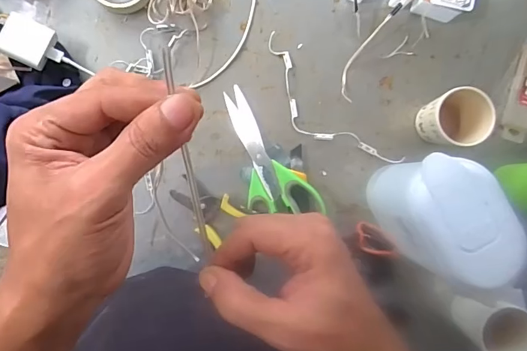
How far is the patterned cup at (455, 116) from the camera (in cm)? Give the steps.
Opposite edges: (415, 116), (496, 116)
True size ≈ 10.6 cm
Size in pixels = 496 - 415 = 81 px
Focal length ≈ 420 px
Depth = focal length × true size / size in pixels = 420 × 10.6 / 81 = 55.0 cm
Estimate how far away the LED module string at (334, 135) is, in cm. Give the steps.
Opposite edges: (269, 34), (402, 163)
True size ≈ 25.9 cm
Size in pixels = √((402 - 269)² + (163 - 34)²) = 185 px
Depth = focal length × true size / size in pixels = 420 × 25.9 / 185 = 58.8 cm
